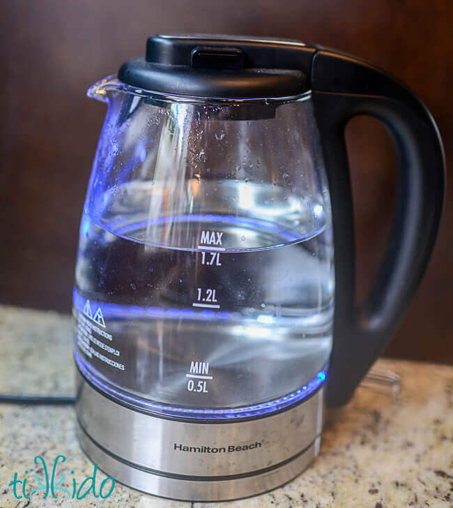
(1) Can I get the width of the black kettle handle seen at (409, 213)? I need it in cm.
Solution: about 6.0 cm
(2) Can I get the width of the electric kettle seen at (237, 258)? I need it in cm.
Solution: about 18.3 cm
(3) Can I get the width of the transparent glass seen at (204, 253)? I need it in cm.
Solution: about 13.9 cm
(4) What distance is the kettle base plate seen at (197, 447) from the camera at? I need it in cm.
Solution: about 52.6 cm
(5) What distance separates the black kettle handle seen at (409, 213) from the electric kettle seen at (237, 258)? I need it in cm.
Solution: about 10.8 cm
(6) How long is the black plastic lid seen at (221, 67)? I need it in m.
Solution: about 0.097 m
